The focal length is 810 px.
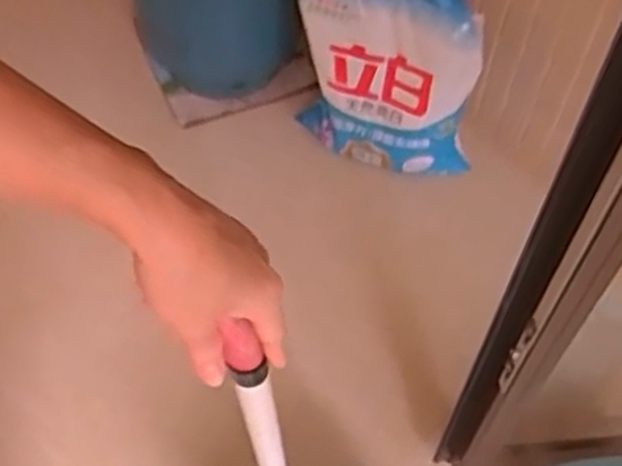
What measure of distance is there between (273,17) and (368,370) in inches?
24.10

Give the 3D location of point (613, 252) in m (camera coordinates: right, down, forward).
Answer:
(0.230, 0.015, 0.622)

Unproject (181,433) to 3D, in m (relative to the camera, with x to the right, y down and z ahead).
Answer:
(-0.196, 0.304, 1.209)

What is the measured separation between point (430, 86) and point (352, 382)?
486mm

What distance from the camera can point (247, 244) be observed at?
0.436m

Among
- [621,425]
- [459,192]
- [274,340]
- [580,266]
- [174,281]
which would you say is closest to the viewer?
[174,281]

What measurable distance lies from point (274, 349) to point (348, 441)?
0.763 m

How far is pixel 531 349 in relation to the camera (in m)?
0.761

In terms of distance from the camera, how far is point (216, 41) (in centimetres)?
144.4

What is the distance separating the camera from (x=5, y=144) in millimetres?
375

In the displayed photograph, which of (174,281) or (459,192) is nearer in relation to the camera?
(174,281)

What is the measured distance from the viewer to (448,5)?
1.228m

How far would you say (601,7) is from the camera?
4.185 feet

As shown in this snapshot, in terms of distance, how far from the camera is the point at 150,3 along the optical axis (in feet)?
4.715

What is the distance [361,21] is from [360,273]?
1.427 ft

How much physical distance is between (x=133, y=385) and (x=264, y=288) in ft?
2.788

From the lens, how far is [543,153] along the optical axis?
152.7 centimetres

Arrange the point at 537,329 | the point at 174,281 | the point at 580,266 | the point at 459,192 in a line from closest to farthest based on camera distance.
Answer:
1. the point at 174,281
2. the point at 580,266
3. the point at 537,329
4. the point at 459,192

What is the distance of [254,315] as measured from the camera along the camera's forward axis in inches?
17.72

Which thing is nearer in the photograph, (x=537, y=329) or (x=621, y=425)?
(x=537, y=329)

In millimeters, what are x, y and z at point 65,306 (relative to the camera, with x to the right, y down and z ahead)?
(-381, 114, 1244)

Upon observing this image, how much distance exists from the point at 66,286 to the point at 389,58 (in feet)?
2.040
